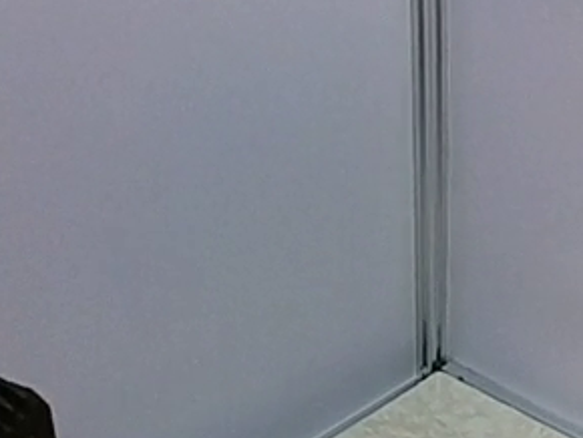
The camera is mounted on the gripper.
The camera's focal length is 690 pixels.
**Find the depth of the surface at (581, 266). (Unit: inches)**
roughly 27.6 in

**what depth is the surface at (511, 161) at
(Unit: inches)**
roughly 29.3 in

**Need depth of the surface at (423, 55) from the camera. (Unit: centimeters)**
roughly 79.0 cm

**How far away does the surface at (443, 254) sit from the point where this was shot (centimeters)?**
roughly 87.7 cm

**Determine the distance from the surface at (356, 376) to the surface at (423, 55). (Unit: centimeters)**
roughly 41.2 cm

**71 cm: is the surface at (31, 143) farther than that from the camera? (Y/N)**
N

